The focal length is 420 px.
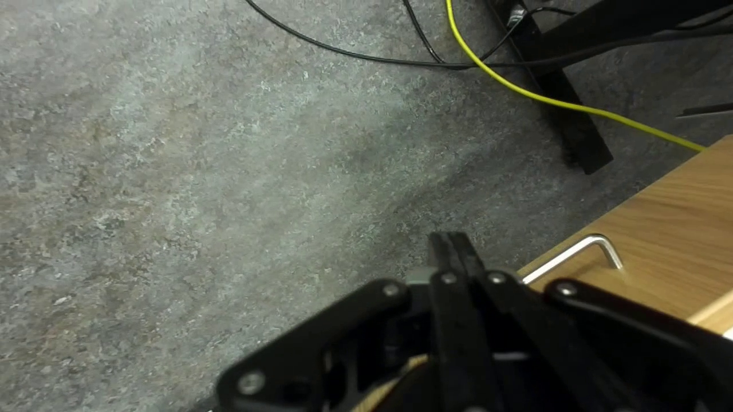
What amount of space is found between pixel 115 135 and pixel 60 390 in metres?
0.670

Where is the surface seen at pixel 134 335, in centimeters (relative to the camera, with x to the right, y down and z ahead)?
(-60.2, 33.2, 108.1)

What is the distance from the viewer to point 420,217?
1099 millimetres

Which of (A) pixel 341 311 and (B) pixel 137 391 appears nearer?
(A) pixel 341 311

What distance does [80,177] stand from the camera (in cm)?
103.4

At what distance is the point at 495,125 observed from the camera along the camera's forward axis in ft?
3.546

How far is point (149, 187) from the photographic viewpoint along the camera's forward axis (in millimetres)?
1048

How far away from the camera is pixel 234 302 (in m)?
1.094

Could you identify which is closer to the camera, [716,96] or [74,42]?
[74,42]

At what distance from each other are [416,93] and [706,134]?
2.564 feet

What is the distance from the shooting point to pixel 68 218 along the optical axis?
104.1 centimetres

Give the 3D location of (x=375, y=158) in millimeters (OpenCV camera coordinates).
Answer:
(20, -123, 1075)

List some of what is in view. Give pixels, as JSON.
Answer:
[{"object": "handle", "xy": [562, 258]}]

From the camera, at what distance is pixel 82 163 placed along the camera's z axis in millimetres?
1031

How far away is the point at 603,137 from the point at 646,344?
115.5cm

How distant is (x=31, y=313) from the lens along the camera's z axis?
1053mm

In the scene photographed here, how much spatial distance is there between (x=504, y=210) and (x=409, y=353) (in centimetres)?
104.2

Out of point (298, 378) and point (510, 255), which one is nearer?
point (298, 378)
